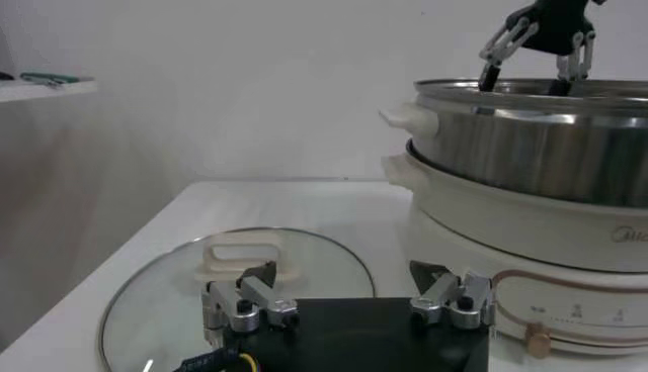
The steamer wall at 537,142: less than 400 millimetres from camera? Answer yes or no.
Answer: yes
Point 612,313: less than 580 millimetres from camera? Answer yes or no.
Answer: yes
Point 581,197: less than 100 millimetres from camera? Answer yes or no.
Answer: no
Point 191,66: less than 300 millimetres from camera? Answer yes or no.
Answer: no
Point 129,157: less than 1400 millimetres from camera? Answer yes or no.
Answer: yes
Point 153,251: less than 300 millimetres from camera? Answer yes or no.
Answer: no
Distance from camera to point 573,227: does it exceed 160 millimetres? Answer yes or no.
Answer: yes
